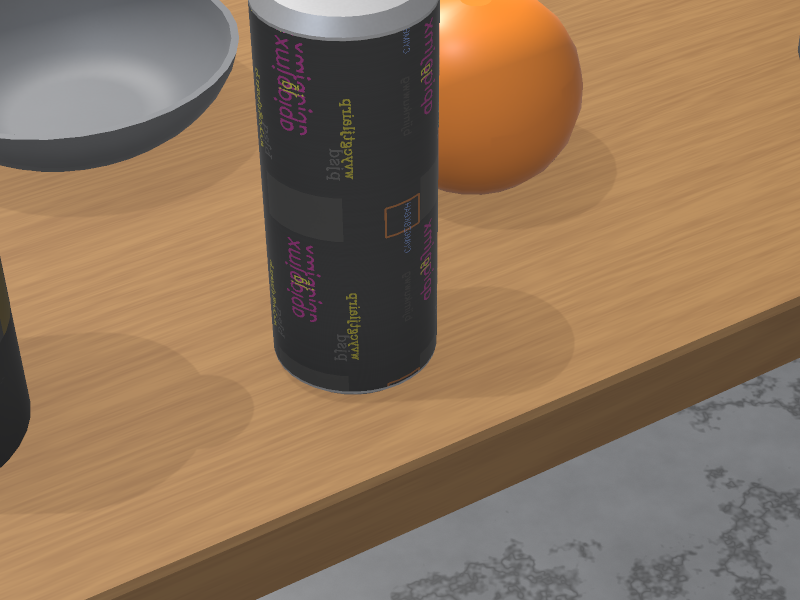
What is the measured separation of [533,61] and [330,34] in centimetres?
14.1

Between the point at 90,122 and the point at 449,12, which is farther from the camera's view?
the point at 90,122

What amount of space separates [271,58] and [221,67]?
16.6 centimetres

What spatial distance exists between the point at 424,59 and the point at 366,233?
54 millimetres

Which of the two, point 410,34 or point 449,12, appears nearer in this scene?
point 410,34

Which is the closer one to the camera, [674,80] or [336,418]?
[336,418]

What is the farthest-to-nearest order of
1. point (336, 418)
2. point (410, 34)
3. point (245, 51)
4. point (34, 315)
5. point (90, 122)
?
point (245, 51) > point (90, 122) > point (34, 315) > point (336, 418) > point (410, 34)

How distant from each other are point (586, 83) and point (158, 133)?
182 millimetres

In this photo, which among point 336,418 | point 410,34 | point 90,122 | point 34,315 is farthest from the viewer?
point 90,122

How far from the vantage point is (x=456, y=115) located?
0.536 meters

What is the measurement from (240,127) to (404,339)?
17.0 centimetres

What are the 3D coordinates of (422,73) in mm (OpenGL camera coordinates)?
(6, 62, -432)

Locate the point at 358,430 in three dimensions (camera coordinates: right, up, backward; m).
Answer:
(-0.013, -0.040, -0.484)

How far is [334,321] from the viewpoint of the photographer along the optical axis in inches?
18.65

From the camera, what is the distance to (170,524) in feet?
1.491

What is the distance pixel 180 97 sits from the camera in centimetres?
62.4

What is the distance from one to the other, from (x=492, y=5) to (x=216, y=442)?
18.2 centimetres

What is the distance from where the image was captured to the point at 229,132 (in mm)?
617

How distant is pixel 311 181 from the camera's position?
1.455 ft

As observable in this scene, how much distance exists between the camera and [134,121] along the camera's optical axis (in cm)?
55.9

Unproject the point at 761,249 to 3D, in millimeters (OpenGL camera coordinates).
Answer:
(128, 18, -555)

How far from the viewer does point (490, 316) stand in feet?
1.729

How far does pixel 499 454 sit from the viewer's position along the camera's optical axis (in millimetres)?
492
